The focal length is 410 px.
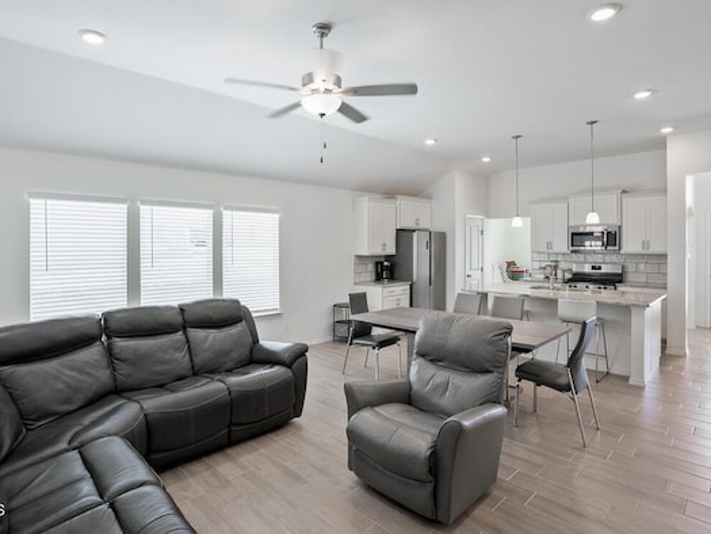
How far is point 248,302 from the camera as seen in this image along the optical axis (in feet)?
19.0

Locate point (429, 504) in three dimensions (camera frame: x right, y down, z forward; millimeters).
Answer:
(393, 1258, 2173)

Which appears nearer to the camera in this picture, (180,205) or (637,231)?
(180,205)

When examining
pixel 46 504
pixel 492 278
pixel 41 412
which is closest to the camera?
pixel 46 504

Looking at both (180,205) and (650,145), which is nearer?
(180,205)

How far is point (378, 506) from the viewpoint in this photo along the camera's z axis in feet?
7.87

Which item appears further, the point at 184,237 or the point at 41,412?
the point at 184,237

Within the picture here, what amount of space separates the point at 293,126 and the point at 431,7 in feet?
8.58

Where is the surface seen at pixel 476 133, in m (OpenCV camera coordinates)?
(1.59, -1.77, 5.44)

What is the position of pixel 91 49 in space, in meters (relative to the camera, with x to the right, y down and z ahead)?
(-2.01, -1.65, 3.08)

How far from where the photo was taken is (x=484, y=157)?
6.82m

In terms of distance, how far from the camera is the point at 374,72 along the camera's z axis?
11.6ft

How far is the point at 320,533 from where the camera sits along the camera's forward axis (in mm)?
2168

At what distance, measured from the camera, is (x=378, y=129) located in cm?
524

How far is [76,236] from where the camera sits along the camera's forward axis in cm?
432

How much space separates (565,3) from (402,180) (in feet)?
15.5

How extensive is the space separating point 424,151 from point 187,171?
3487 millimetres

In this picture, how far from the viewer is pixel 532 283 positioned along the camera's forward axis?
671 centimetres

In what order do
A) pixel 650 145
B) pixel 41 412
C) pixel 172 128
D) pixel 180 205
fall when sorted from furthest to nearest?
pixel 650 145
pixel 180 205
pixel 172 128
pixel 41 412

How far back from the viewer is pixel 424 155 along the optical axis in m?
6.56

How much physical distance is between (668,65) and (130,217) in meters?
5.50

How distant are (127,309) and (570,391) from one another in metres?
3.54

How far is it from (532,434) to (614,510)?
0.98m
